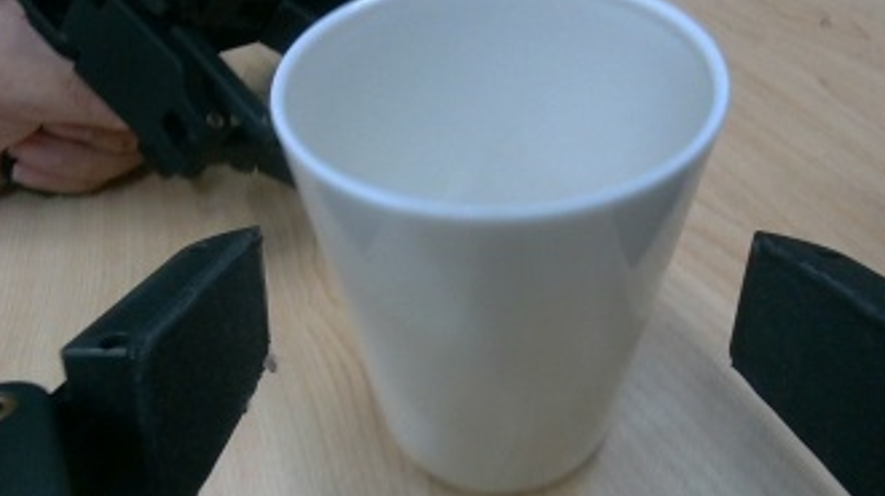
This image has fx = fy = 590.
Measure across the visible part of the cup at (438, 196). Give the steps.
Actual size ≈ 6.4 cm
Edge pixels: (280, 138), (657, 278)
Size in the image = √((657 − 280)² + (278 − 138)²) = 402 px
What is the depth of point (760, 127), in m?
0.243
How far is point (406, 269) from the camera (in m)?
0.083
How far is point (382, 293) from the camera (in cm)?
9.2
